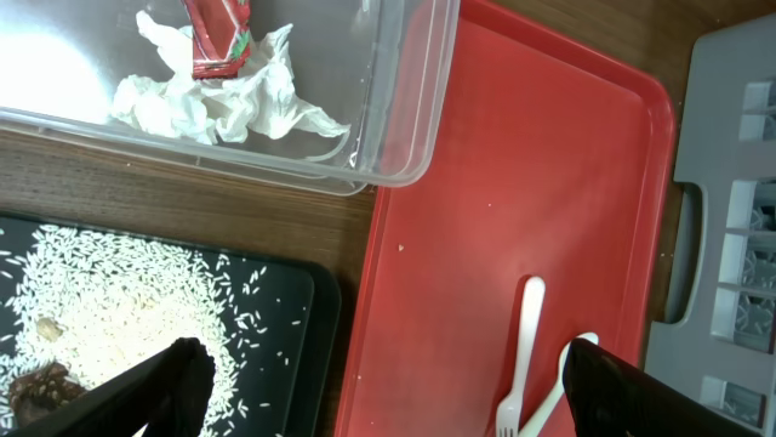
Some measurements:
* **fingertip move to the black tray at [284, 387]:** 0.074 meters to the left; 0.158 meters down; 0.127 meters forward
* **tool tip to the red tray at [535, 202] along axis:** 0.254 meters
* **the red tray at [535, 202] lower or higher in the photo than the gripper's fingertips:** Higher
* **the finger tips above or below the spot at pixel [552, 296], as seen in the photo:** Below
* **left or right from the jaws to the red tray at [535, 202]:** Right
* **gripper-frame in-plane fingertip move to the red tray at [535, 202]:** 0.131 meters to the right; 0.069 meters down
